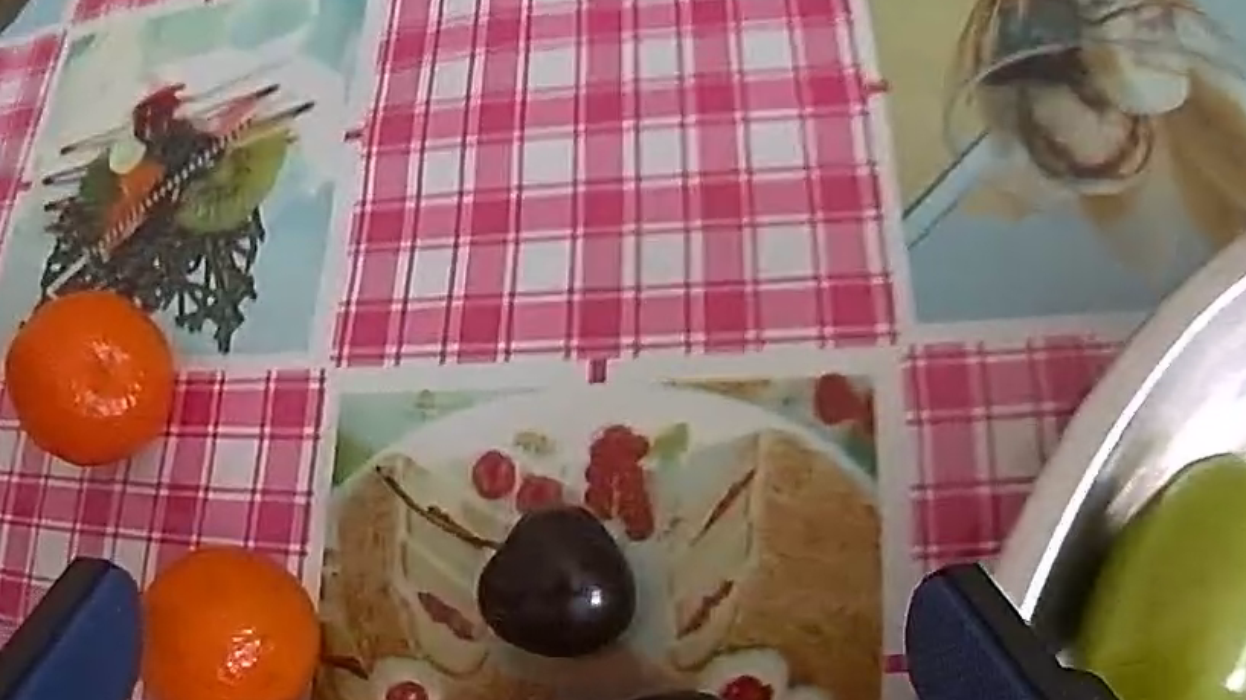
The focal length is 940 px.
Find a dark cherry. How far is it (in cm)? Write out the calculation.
Position in the image: (555, 590)
Opposite edges: (502, 543), (623, 634)
Size in pixels = sqrt((623 - 502)^2 + (634 - 543)^2) = 151 px
Actual size ≈ 2.8 cm
Depth = focal length * actual size / size in pixels = 940 * 2.8 / 151 = 17.4 cm
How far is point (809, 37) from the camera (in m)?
0.21
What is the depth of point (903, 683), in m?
0.15
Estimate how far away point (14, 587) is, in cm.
21.1
